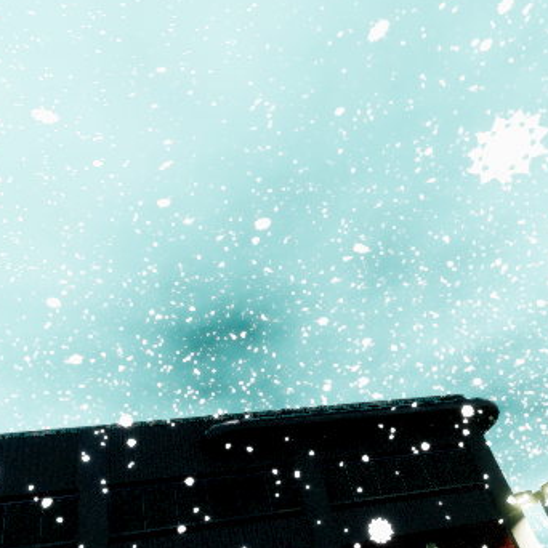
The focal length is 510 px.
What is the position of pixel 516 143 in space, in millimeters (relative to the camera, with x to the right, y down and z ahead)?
(473, -249, 1039)

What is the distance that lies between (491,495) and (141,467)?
1411 cm

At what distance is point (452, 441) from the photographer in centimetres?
2221

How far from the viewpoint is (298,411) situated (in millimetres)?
21397

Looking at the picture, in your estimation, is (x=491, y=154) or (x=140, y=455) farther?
(x=140, y=455)

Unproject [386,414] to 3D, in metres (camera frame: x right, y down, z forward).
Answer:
(4.64, 5.88, 20.89)

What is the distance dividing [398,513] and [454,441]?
15.3 ft

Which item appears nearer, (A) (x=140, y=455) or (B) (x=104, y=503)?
(B) (x=104, y=503)

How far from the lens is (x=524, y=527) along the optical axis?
19.8 meters

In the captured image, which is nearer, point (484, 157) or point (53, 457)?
point (484, 157)

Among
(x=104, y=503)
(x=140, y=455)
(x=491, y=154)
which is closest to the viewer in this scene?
(x=491, y=154)

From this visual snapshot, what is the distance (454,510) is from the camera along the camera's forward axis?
19904 millimetres

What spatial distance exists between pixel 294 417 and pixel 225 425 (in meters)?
2.77

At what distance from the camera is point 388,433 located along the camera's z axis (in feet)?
71.5

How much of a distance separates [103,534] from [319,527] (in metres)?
7.58

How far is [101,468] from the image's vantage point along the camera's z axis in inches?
705

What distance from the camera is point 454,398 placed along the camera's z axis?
2368 cm

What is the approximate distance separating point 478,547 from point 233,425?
10446 millimetres

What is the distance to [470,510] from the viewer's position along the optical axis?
789 inches

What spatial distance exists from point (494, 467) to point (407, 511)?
474 cm

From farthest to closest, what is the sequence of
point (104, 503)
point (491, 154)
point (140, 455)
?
point (140, 455) > point (104, 503) > point (491, 154)

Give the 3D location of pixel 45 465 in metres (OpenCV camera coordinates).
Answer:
(-8.24, 6.97, 17.77)

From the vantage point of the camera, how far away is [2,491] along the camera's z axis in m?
16.8
